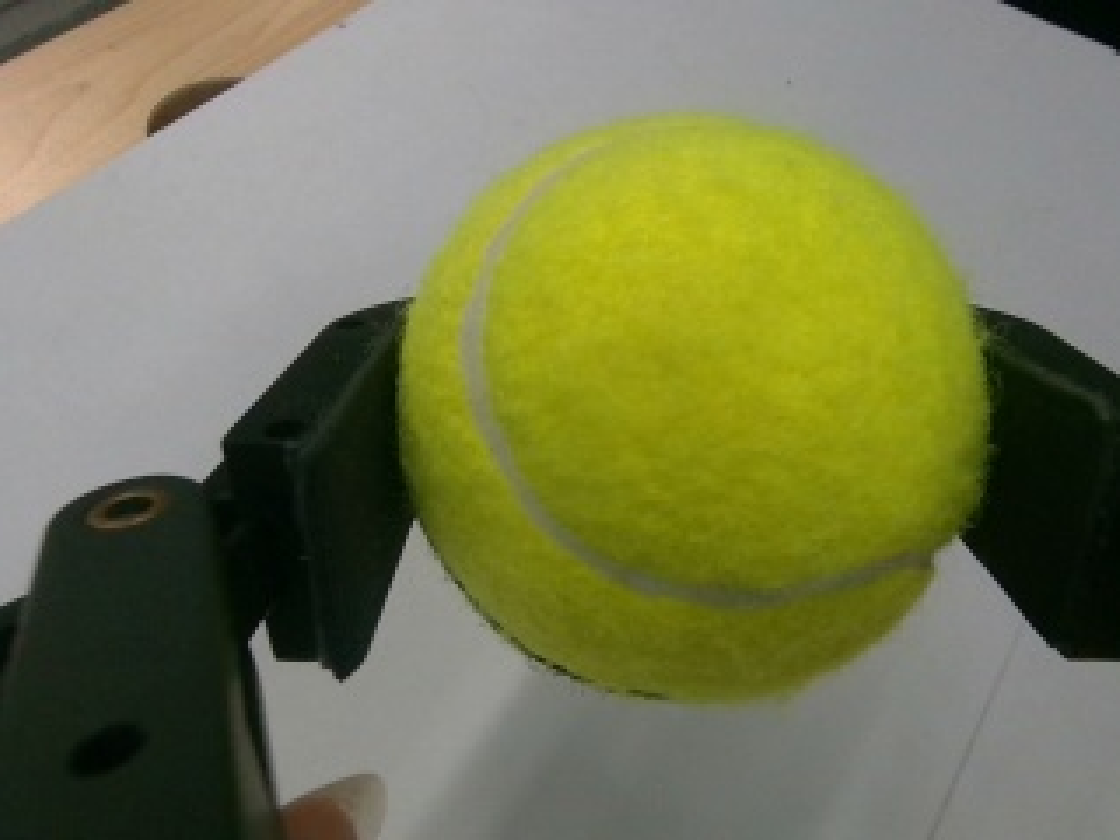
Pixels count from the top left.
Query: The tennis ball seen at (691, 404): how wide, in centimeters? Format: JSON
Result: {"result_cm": 7.0}
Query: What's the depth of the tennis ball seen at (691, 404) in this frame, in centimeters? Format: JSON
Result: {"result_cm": 7.7}
